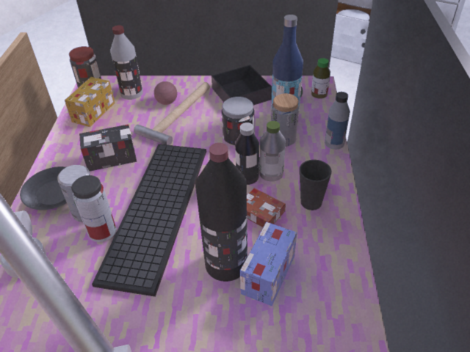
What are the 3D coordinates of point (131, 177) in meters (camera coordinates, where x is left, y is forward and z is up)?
(0.255, 1.149, -0.003)

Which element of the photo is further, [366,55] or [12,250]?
[366,55]

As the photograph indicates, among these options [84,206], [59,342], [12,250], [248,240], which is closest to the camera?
[12,250]

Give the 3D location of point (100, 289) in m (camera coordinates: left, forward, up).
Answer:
(0.265, 0.919, -0.225)

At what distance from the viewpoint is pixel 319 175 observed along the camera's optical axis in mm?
1043

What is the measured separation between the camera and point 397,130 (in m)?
1.050

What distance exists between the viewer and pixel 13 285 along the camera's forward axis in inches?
36.66

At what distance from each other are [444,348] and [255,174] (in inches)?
21.01

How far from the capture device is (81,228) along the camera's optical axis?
3.392ft

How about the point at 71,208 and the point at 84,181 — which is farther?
the point at 71,208

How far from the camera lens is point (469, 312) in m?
0.684

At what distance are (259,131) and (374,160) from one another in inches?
12.62

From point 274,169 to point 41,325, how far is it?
0.588 meters

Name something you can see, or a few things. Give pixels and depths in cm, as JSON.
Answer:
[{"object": "jar", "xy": [236, 116], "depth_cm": 115.6}, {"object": "bottle", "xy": [247, 153], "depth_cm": 104.9}]

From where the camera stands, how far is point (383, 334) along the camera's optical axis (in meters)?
0.836

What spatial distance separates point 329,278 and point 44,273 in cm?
52.8

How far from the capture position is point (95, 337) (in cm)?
73.0

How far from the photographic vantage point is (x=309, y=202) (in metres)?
1.035
